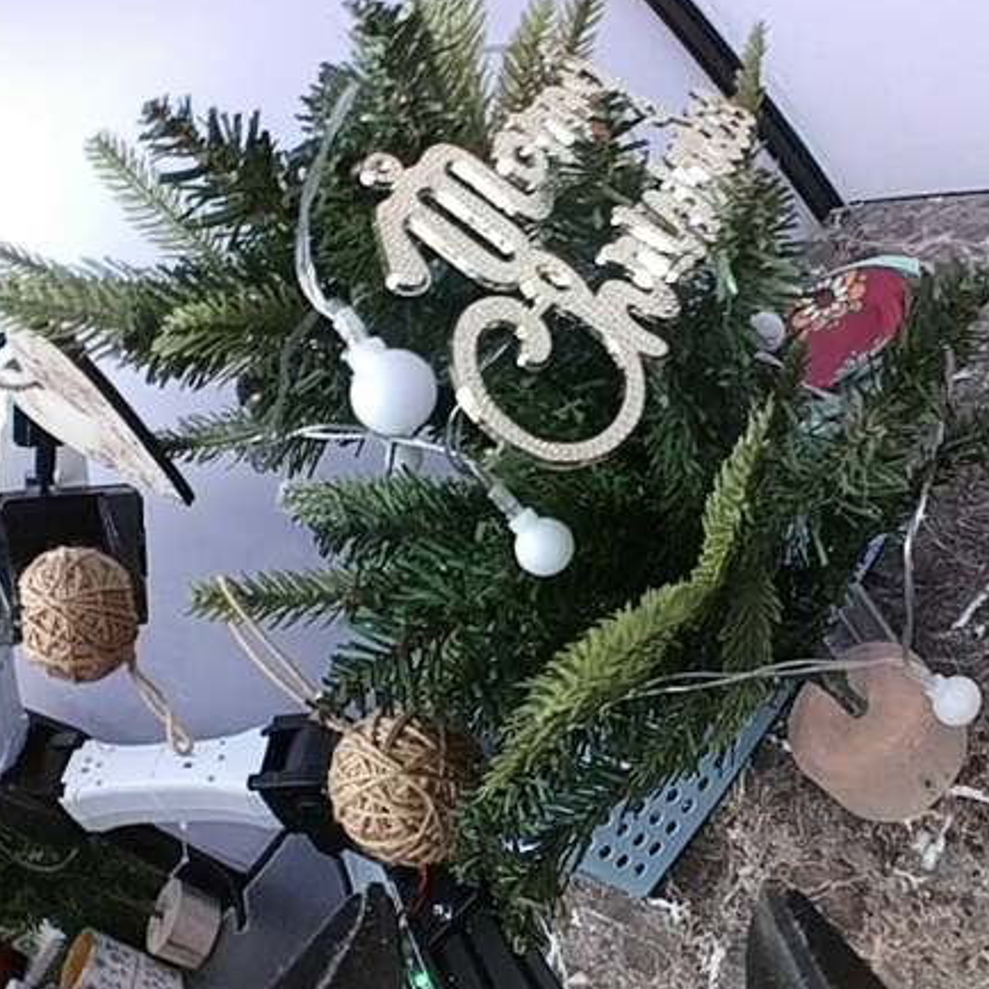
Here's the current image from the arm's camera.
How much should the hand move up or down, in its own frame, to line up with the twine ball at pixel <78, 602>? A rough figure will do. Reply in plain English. Go 4cm down.
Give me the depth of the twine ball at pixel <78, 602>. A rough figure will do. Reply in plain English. 25cm from the camera.
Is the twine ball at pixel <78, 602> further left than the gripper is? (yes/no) Yes
